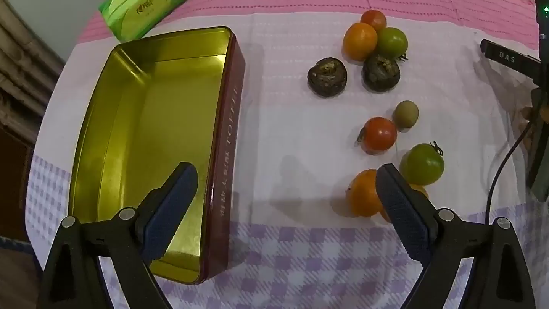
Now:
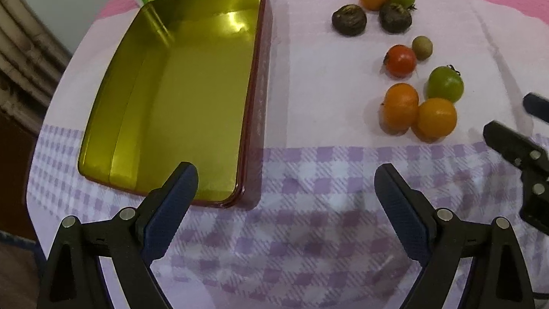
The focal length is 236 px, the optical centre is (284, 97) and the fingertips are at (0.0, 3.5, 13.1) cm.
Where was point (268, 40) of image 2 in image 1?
[237, 102]
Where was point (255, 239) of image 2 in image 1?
[223, 300]
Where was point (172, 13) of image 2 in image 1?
[144, 54]
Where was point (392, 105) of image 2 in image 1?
[359, 195]
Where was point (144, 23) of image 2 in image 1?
[116, 66]
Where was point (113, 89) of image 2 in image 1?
[93, 133]
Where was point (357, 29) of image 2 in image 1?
[335, 90]
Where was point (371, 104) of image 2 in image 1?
[340, 183]
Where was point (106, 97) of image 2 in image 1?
[87, 140]
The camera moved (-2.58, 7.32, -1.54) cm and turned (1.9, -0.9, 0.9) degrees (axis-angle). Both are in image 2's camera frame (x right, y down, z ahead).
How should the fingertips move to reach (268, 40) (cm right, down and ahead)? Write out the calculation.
In image 1: (237, 102)
Lens distortion: small
With the camera's turn undone = (237, 102) rotated by (-1.9, 0.9, -0.9) degrees = (241, 111)
Shift in y = 111 - 40 = 71 px
Pixels from centre = 111 - 97 = 14 px
Depth = (focal length * move down - pixels from centre * move ahead) / shift = (236 * 7.32 - 14 * (-1.54)) / 71 = (1727.52 - (-21.56)) / 71 = 1749.08 / 71 = 24.6 cm
Right of the camera ~ -1.7 cm
Down from the camera ~ -6.1 cm
From the fingertips = (right, down, depth) - fingertips = (-1.7, -6.1, 24.6) - (0.0, 3.5, 13.1) = (-1.7, -9.6, 11.5) cm
Would the fingertips close on that exact spot? no
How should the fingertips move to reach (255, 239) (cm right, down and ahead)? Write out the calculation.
In image 1: (223, 300)
Lens distortion: too large to triangulate
Depth ~ 15.5 cm
Right of the camera ~ -2.2 cm
Down from the camera ~ 10.9 cm
From the fingertips = (right, down, depth) - fingertips = (-2.2, 10.9, 15.5) - (0.0, 3.5, 13.1) = (-2.2, 7.4, 2.4) cm
Would the fingertips close on that exact spot? no
